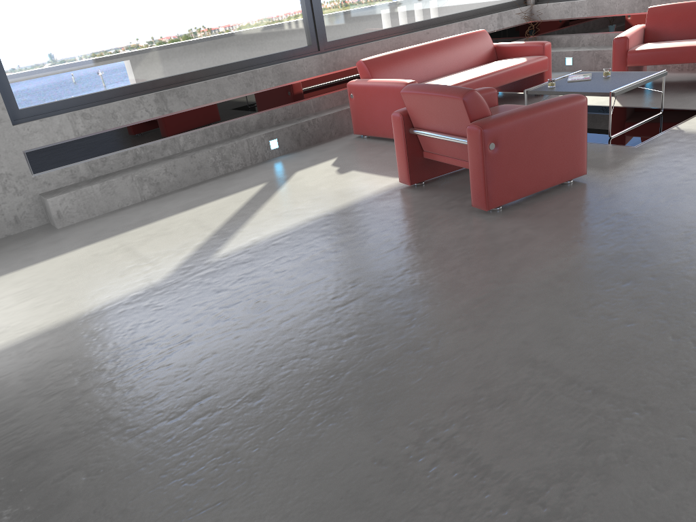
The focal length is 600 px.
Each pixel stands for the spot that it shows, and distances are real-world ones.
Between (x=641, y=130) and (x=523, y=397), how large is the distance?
14.0 ft

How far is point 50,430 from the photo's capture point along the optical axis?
279 centimetres

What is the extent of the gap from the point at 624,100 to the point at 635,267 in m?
4.40

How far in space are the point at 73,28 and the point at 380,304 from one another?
4490 millimetres

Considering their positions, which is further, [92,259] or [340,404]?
[92,259]

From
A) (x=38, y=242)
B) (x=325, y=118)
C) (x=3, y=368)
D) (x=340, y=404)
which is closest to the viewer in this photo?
(x=340, y=404)

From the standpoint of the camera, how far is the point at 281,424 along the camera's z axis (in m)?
2.58

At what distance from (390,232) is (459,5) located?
236 inches

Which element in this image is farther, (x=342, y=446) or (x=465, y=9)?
(x=465, y=9)

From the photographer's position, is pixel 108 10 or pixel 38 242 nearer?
pixel 38 242

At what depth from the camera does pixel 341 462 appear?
91.2 inches

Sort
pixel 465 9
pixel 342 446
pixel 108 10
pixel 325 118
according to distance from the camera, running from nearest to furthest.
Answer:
pixel 342 446 < pixel 108 10 < pixel 325 118 < pixel 465 9

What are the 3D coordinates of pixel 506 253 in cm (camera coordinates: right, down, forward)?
(99, -4, 376)

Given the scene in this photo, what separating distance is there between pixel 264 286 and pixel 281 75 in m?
4.11

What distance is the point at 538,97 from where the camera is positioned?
7846mm

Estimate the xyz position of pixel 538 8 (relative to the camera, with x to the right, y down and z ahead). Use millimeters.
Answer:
(3057, -4048, 9664)

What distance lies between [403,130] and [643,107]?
10.6 feet

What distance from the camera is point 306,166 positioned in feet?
21.2

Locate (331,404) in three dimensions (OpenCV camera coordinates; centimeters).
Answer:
(-7, 63, 265)

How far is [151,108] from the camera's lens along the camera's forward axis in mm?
6335

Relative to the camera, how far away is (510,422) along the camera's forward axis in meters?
2.38

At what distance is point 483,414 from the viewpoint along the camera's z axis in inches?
96.3

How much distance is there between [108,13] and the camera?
5999 millimetres
